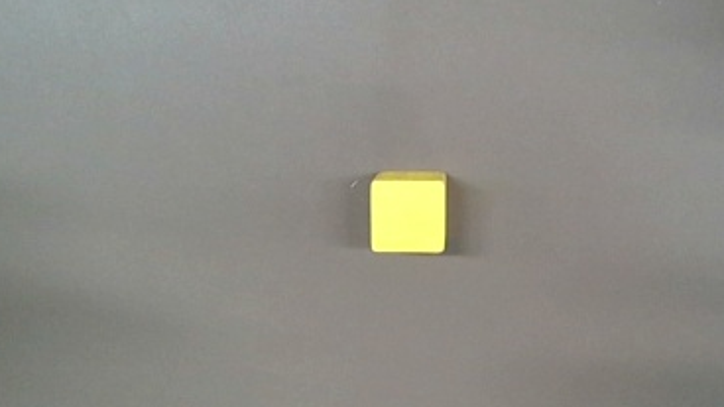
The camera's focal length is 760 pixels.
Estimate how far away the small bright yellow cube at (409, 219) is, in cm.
52.2
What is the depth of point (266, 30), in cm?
54.4
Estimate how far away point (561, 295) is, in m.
0.572
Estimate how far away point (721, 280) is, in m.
0.564
